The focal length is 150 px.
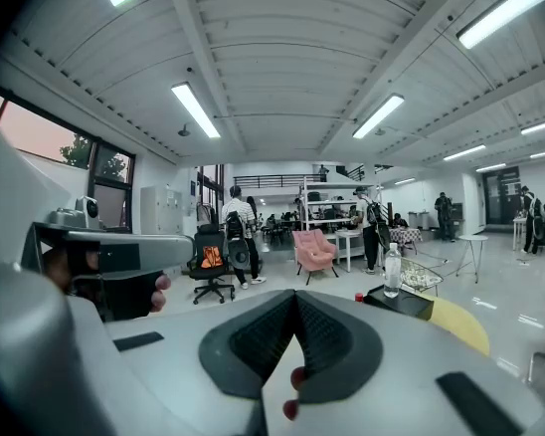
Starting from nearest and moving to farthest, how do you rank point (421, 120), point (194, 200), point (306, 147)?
1. point (421, 120)
2. point (306, 147)
3. point (194, 200)

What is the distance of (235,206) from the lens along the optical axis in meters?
2.354

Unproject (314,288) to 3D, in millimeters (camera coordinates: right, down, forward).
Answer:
(644, 1114, 2173)

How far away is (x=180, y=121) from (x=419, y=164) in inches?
254.35

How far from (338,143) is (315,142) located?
58.2 centimetres

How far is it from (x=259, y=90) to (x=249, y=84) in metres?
0.172

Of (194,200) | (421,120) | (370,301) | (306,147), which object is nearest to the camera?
(370,301)

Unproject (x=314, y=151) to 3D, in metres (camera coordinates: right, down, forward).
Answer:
(1.099, -1.785, 3.711)

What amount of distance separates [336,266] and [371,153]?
335.2 centimetres

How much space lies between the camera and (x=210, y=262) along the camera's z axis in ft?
7.513

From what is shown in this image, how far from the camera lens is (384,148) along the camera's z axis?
319.2 centimetres

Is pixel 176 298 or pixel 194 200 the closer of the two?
pixel 176 298

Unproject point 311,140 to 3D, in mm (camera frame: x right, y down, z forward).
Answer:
(898, -1849, 3255)

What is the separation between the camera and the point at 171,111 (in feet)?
6.635

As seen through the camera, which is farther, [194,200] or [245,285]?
[194,200]

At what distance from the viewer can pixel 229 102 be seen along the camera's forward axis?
6.455 ft

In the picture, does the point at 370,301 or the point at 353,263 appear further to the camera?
the point at 353,263

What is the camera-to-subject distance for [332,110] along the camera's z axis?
6.901 ft

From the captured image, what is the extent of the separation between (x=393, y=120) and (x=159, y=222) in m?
4.879

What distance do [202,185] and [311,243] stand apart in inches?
210.47

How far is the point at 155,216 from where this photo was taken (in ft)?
8.227

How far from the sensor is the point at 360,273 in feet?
7.921

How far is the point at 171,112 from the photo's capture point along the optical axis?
6.717 ft
